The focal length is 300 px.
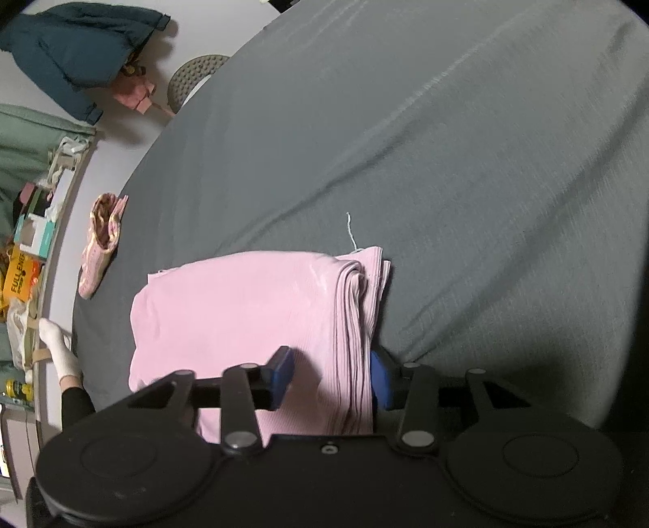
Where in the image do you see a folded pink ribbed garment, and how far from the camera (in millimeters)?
(243,317), 169 millimeters

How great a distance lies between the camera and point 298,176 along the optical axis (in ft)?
0.682

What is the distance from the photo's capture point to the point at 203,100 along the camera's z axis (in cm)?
39.1

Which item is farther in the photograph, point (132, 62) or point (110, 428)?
point (132, 62)

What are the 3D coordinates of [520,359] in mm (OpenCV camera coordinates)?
(80, 32, 106)

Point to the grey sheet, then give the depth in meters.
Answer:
(446, 142), 0.146 meters

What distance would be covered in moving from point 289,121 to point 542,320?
0.237 meters

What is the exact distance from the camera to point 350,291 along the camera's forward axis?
133 millimetres

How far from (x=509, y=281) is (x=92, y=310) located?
809 millimetres

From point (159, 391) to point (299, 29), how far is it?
1.322 ft

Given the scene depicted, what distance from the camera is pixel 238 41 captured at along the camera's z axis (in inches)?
43.96

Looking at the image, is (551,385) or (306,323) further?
(306,323)

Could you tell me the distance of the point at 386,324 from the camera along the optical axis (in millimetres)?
143

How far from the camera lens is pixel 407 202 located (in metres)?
0.154

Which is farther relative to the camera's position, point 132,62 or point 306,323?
point 132,62

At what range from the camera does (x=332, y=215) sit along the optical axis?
182mm

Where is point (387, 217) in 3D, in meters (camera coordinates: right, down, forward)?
(0.030, -0.036, 0.159)

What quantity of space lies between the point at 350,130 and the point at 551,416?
19.7 centimetres

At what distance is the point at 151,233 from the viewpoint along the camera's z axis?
1.227 feet
